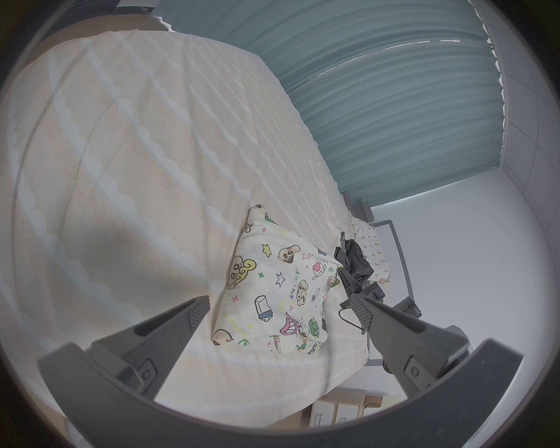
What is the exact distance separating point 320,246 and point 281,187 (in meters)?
0.253

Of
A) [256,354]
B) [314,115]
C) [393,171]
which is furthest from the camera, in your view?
[393,171]

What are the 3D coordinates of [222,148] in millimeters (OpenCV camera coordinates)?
(-100, -133, 242)

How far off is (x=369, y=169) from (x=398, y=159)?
13.60 inches

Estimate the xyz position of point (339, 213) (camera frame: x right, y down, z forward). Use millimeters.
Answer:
(421, -75, 1018)

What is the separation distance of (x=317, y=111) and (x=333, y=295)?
1389 mm

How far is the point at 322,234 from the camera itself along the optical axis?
1.891 ft

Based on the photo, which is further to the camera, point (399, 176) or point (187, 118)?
point (399, 176)

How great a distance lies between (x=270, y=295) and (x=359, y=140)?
1.588m

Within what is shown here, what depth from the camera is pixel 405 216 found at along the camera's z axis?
4.847ft

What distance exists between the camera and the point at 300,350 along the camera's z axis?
9.70 inches

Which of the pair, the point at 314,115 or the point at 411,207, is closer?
the point at 314,115

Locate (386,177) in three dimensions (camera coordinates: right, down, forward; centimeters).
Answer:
(123.8, -54.0, 147.2)

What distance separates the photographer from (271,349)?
19.6 cm

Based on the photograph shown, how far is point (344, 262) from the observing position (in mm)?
690

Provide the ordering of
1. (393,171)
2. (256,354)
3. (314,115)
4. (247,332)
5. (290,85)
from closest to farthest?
(247,332) → (256,354) → (290,85) → (314,115) → (393,171)

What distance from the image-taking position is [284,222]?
35.2cm

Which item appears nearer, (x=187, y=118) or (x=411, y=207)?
(x=187, y=118)

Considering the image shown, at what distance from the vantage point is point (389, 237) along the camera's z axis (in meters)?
1.456

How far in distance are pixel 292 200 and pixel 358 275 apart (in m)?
0.549

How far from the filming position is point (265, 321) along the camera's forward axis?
0.164 meters

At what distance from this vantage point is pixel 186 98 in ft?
0.618

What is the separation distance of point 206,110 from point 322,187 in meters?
0.659
